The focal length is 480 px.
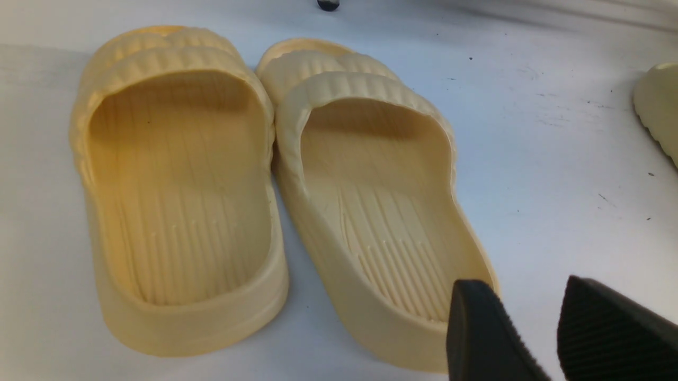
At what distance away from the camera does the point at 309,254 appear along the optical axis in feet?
0.787

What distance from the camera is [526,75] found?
444mm

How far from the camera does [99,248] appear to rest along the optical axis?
0.654ft

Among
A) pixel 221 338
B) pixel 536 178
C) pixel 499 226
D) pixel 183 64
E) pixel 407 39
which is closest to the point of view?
pixel 221 338

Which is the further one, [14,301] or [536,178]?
[536,178]

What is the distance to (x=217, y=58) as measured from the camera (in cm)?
25.5

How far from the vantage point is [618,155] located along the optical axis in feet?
1.220

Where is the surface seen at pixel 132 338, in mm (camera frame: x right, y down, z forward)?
(-82, 56, 189)

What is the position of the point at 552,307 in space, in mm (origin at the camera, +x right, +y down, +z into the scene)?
(112, 59, 255)

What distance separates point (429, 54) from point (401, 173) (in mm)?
205

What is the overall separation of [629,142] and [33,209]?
41.9cm

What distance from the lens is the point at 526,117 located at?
0.392 m

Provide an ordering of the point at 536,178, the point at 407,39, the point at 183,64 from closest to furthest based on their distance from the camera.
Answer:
1. the point at 183,64
2. the point at 536,178
3. the point at 407,39

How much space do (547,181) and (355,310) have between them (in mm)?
197

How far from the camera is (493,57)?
1.504 feet

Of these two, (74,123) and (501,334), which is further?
(74,123)

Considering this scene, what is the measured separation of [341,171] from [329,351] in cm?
10.3

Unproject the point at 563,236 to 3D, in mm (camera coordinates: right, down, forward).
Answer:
(137, 25, 296)

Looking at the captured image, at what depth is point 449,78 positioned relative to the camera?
417 millimetres

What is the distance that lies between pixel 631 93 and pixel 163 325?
458 millimetres

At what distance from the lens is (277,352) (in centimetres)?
21.2

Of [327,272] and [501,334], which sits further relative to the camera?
[327,272]

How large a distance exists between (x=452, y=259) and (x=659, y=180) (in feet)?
0.710
